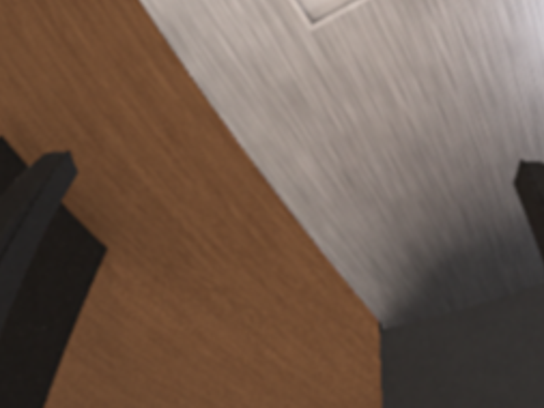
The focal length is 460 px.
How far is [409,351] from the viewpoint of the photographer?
2.072 ft

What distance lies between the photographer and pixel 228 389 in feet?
8.324

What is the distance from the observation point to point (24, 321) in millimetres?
1278

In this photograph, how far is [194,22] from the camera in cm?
37.2

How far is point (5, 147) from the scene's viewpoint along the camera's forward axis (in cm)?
137.3

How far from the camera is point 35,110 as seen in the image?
4.181 ft

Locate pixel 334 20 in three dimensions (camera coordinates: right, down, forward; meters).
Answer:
(0.050, -0.151, 0.353)

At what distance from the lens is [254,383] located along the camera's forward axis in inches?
94.99

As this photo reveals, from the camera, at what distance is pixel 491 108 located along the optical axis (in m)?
0.389

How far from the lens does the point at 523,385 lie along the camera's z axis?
49.7 cm
